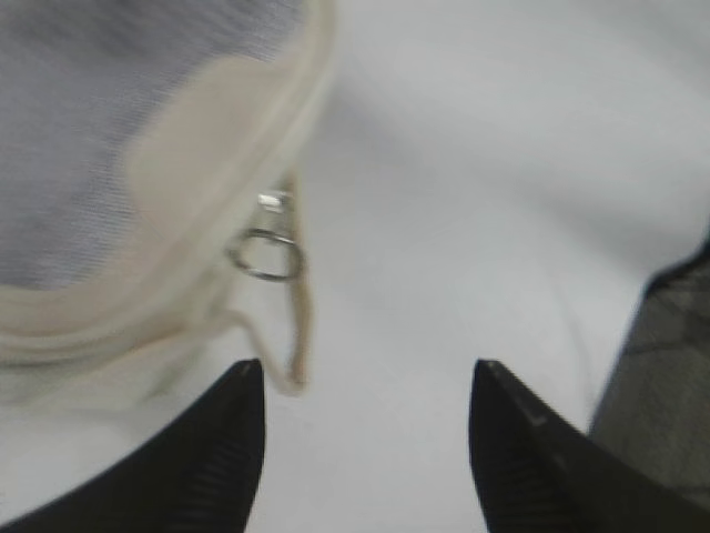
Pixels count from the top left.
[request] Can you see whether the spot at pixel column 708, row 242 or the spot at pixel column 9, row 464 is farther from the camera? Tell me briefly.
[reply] The spot at pixel column 708, row 242 is further away.
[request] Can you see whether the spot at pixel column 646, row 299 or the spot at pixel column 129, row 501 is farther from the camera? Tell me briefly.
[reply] The spot at pixel column 646, row 299 is further away.
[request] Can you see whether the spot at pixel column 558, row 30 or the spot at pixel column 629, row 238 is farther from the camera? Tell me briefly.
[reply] The spot at pixel column 558, row 30 is further away.
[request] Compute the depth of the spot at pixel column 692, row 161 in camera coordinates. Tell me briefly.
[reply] 418 mm.
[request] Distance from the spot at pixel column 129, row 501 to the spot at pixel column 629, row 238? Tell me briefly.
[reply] Approximately 372 mm.
